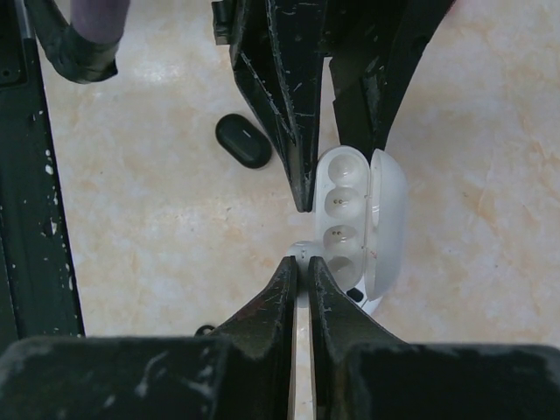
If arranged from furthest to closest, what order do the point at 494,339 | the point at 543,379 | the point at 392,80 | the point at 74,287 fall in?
the point at 74,287
the point at 494,339
the point at 392,80
the point at 543,379

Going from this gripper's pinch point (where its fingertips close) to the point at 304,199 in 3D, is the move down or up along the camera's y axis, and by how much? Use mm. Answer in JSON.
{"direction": "up", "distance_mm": 27}

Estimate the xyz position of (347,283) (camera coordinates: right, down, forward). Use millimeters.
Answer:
(31, 34, 171)

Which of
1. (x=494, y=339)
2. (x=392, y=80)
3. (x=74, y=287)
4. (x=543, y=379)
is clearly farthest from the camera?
(x=74, y=287)

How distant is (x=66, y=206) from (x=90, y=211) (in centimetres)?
2.6

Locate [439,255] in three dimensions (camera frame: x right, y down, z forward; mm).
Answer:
(177, 50, 403)

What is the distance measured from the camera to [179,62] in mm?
428

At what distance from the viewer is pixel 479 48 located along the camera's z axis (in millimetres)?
405

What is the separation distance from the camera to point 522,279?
1.300 ft

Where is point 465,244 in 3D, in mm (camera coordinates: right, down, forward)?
(205, 39, 402)

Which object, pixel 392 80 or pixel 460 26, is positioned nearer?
pixel 392 80

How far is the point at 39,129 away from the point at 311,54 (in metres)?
0.41

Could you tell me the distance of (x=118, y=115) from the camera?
1.413 feet

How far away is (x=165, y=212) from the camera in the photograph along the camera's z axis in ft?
1.39

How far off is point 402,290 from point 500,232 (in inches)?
5.02

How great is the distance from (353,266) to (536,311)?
354mm

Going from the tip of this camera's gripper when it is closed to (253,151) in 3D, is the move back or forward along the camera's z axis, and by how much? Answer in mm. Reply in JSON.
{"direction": "forward", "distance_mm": 249}

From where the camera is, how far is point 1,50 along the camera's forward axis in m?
0.43

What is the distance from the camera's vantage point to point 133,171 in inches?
16.86

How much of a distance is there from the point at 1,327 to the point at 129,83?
0.29 metres

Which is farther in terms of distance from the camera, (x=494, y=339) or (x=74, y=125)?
(x=74, y=125)

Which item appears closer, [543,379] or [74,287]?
[543,379]

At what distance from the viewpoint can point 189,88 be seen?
426 millimetres

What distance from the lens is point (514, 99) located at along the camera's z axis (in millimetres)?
401

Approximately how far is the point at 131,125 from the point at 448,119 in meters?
0.35

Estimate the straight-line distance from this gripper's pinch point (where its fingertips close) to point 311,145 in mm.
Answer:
51

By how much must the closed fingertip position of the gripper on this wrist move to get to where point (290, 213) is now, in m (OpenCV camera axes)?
(0.003, -0.017, 0.267)
